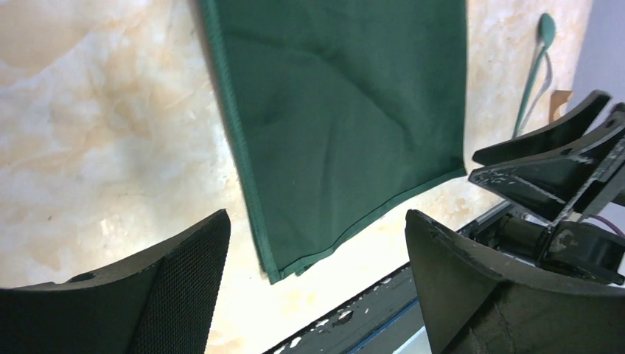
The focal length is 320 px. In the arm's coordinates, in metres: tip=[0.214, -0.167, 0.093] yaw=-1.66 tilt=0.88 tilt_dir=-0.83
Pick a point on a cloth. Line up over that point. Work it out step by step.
Cloth: at (341, 71)
Going straight down, the gripper lands at: (240, 181)
Offset right in the image ≈ 0.085 m
Offset up in the image ≈ 0.071 m
Image right, in the arm's axes = (cos(yaw), sin(yaw)) = (cos(-1.66), sin(-1.66)) = (-0.089, -0.996)
Image up, in the arm's axes = (-sin(yaw), cos(yaw)) = (0.996, -0.089)
Move = offset right × image right + offset up × image up = 0.085 × (-0.089, -0.996) + 0.071 × (0.996, -0.089) = (0.063, -0.091) m
New position = tip + move = (0.214, -0.167) + (0.063, -0.091) = (0.277, -0.258) m
Length of the move = √(0.063² + (-0.091)²) = 0.111 m
Lined up before moving (within 0.02 m)? 0.111 ≥ 0.02, so no
